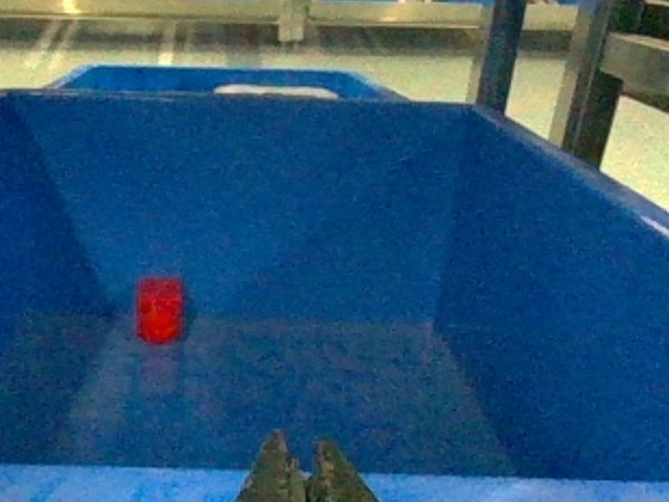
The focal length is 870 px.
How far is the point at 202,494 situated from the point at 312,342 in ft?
1.515

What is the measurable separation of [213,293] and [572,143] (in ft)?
1.833

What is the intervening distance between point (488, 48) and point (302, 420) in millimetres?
638

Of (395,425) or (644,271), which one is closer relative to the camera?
(644,271)

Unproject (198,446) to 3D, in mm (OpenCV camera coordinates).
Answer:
(-79, 113, 493)

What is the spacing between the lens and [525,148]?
521 mm

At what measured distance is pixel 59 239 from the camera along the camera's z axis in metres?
0.607

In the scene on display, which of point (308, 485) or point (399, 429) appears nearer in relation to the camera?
point (308, 485)

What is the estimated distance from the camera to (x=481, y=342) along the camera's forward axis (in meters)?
0.571

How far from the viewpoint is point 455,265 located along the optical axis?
2.058ft

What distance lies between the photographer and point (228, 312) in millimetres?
649

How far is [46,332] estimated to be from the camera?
0.591 metres

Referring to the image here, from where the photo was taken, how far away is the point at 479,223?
1.928 ft

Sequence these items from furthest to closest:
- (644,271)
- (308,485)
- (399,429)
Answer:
(399,429), (644,271), (308,485)

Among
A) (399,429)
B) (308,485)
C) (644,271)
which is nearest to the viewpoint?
(308,485)

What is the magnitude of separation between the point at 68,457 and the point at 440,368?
0.264 meters

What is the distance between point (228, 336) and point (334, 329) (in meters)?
0.081

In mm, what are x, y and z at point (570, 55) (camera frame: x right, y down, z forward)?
(262, -222, 1020)

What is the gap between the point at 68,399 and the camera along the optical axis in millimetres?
520

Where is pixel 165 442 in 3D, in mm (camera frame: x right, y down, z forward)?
(-99, 112, 494)

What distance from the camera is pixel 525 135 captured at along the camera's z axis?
0.544 meters

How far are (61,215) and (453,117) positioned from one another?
28.7 centimetres
